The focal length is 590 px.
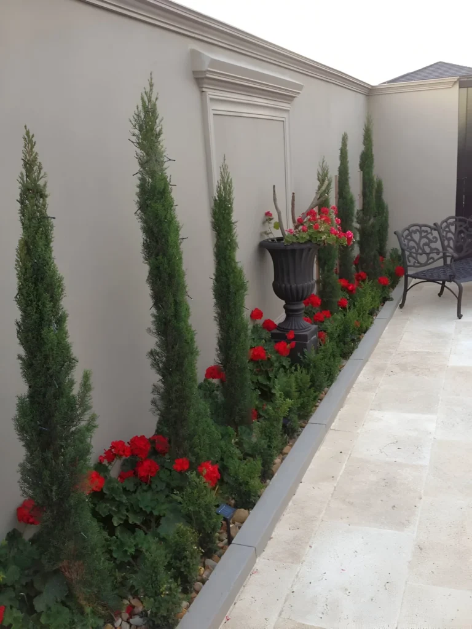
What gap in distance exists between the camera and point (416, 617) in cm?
262

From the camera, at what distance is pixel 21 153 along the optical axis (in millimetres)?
2848

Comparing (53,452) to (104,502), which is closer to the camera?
(53,452)

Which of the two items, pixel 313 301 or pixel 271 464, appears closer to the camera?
pixel 271 464

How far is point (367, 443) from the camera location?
4312mm

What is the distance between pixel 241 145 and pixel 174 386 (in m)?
2.81

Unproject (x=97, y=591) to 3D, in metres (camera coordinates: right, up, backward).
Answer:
(-0.59, -1.19, -2.54)

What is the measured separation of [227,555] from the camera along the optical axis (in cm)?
299

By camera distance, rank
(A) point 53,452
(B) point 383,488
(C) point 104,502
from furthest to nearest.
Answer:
(B) point 383,488, (C) point 104,502, (A) point 53,452

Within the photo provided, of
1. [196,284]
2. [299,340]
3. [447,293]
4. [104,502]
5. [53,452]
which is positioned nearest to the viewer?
[53,452]

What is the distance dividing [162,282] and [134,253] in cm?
60

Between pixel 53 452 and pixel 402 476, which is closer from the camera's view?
pixel 53 452

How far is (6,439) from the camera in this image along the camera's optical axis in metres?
2.82

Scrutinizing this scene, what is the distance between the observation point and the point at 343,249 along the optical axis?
7941 mm

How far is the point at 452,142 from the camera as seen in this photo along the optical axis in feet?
31.9

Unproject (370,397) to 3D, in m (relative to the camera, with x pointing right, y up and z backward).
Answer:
(1.17, -0.71, -5.14)

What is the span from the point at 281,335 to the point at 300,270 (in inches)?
25.7

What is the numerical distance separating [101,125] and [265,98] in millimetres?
2849

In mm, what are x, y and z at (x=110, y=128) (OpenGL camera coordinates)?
(-744, 1104, -3520)

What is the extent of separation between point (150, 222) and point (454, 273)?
17.5 feet

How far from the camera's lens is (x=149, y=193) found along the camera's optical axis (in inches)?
127

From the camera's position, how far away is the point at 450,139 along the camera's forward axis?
974 cm

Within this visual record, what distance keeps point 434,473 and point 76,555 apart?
2361 millimetres
